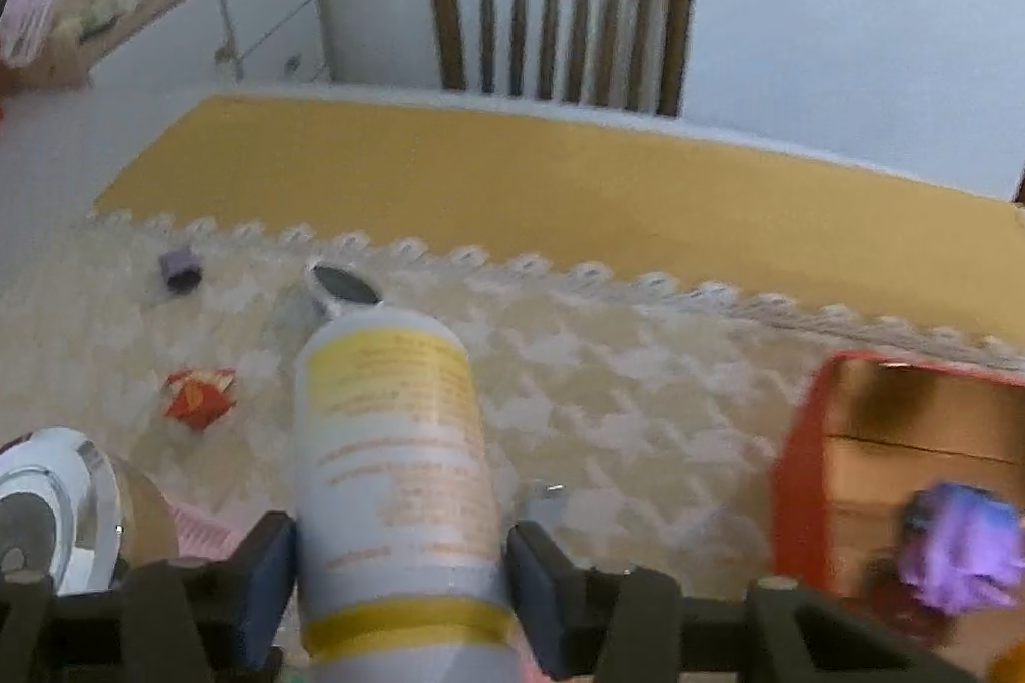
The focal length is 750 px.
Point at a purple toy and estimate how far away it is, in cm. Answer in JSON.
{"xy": [959, 548], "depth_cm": 19.9}
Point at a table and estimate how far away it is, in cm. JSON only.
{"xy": [623, 177], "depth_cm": 44.9}
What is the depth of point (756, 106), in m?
1.077
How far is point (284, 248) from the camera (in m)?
0.432
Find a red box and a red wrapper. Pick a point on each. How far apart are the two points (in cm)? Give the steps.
Red box: at (793, 477), depth ≈ 25.8 cm
Red wrapper: at (197, 392), depth ≈ 33.0 cm
Offset across the image ≈ 24.6 cm
Depth offset = 33.0 - 25.8 = 7.2 cm
Total distance = √(offset across the image² + depth offset²) = √(24.6² + 7.2²) = 25.6 cm
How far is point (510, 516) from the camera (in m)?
0.294
